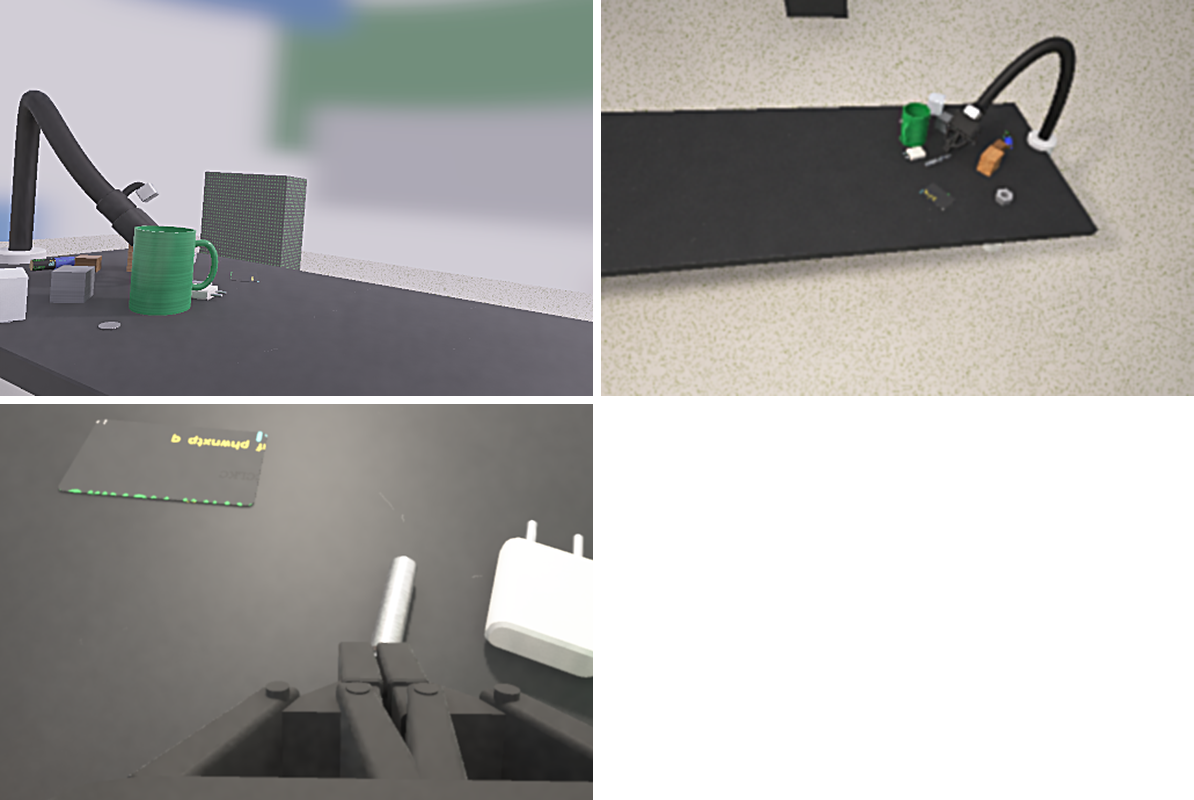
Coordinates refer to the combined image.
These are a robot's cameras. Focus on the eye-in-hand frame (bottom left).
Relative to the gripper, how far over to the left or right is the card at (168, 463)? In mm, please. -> left: 86 mm
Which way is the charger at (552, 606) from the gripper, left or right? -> right
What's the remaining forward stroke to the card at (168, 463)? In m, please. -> 0.109 m
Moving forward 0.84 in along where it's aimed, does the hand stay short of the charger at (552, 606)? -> yes
